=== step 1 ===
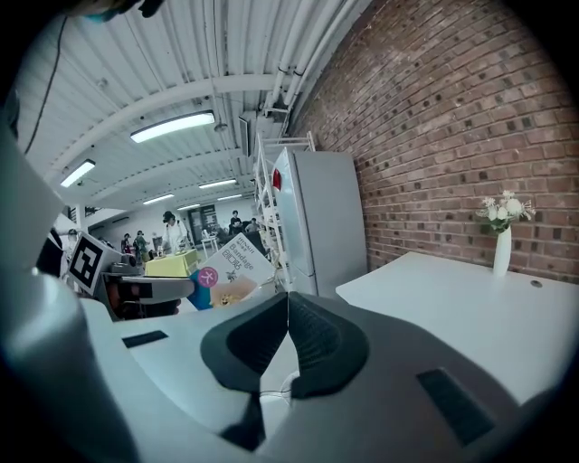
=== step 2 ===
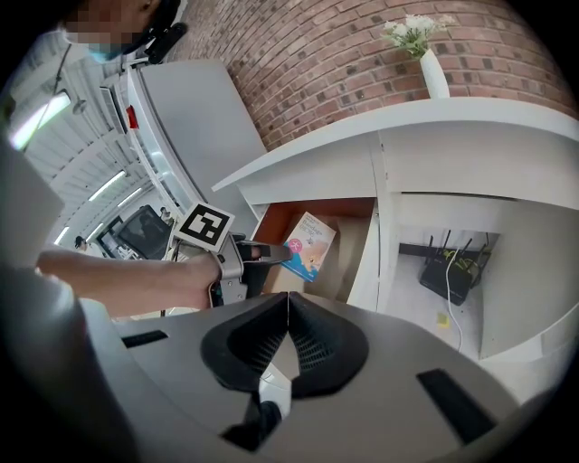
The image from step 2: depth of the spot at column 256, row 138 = 0.74 metres
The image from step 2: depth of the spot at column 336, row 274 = 0.28 metres
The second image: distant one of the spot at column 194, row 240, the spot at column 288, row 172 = the spot at column 288, row 172
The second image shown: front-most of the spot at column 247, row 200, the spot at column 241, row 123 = the spot at column 247, row 200
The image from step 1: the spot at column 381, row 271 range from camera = 0.61 metres
